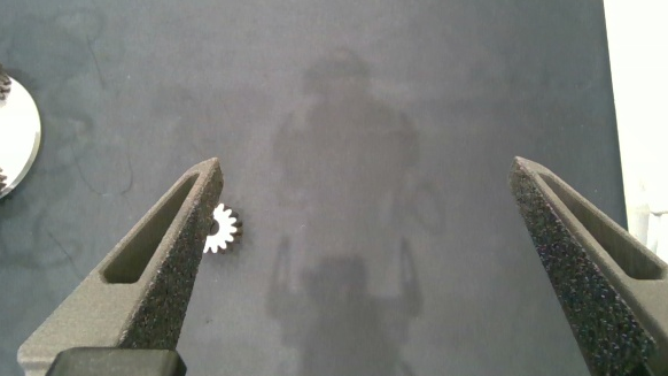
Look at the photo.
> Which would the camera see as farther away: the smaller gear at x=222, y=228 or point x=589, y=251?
the smaller gear at x=222, y=228
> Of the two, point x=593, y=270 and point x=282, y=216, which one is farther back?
point x=282, y=216
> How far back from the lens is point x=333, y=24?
36.8 centimetres
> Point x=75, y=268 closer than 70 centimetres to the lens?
yes
